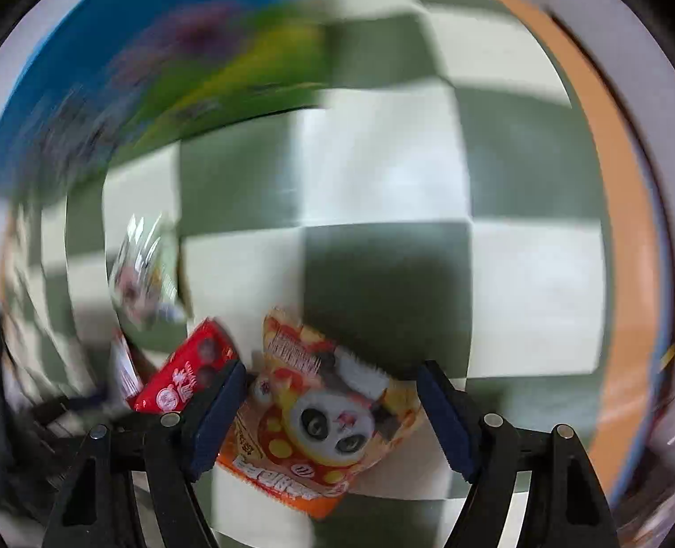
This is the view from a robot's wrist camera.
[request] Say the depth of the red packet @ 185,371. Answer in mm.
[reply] About 123 mm from the camera.
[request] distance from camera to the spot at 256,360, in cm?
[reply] It's 12.3 cm away.
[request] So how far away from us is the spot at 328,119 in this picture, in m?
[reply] Estimated at 0.115 m.
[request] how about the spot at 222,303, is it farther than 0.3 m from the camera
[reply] no
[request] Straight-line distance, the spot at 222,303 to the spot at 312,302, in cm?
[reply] The distance is about 4.6 cm.
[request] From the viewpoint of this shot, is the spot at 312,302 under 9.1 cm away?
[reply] no
